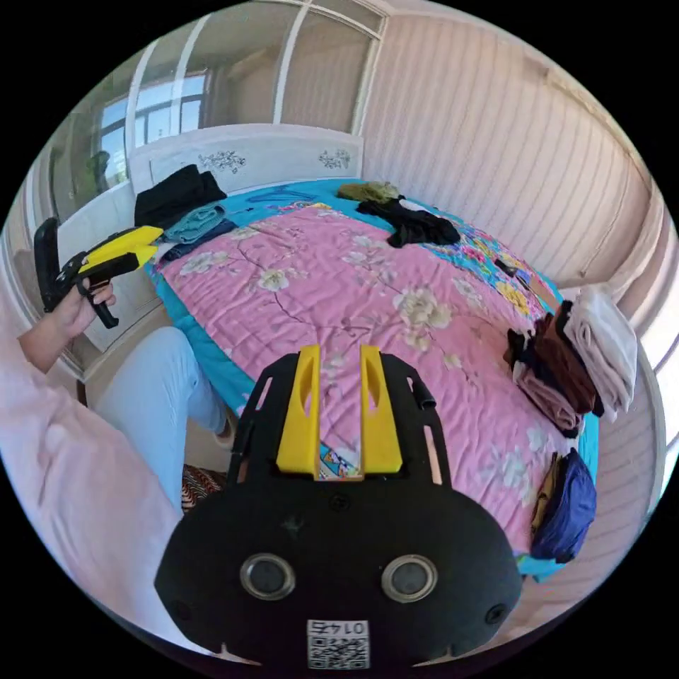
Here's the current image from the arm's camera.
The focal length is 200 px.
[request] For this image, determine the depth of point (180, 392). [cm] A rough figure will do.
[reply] Roughly 33 centimetres from the viewpoint.
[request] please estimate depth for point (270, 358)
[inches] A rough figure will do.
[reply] I'd estimate 15 inches.
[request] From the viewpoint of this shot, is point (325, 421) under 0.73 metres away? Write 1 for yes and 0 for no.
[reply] 1
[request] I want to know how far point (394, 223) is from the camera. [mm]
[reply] It's about 867 millimetres away.
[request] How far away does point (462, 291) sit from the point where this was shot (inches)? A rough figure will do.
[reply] Its depth is about 24 inches.
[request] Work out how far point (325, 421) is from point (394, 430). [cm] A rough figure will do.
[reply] Roughly 28 centimetres.
